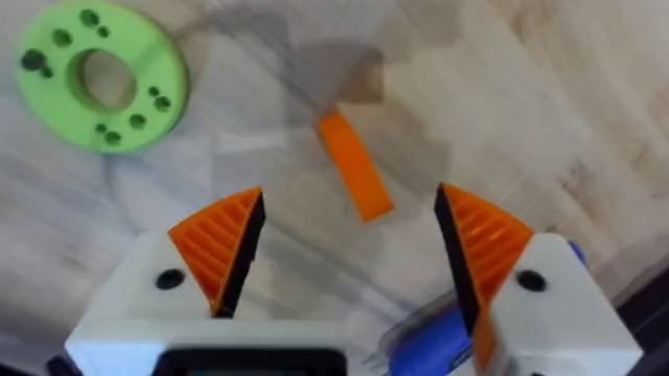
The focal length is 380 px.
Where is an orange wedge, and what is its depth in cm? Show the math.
Location: (355, 168)
Edge pixels: (339, 173), (369, 157)
Apparent size = sqrt((369 - 339)**2 + (173 - 157)**2) = 34 px
True size ~ 1.9 cm
Distance = focal length * true size / apparent size = 380 * 1.9 / 34 = 21.2 cm
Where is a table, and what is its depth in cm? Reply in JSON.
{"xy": [523, 95], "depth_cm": 30.2}
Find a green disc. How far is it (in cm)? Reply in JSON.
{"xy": [102, 75], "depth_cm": 23.6}
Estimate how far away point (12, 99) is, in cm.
23.6
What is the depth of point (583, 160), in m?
0.338
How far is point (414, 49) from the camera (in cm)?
27.2
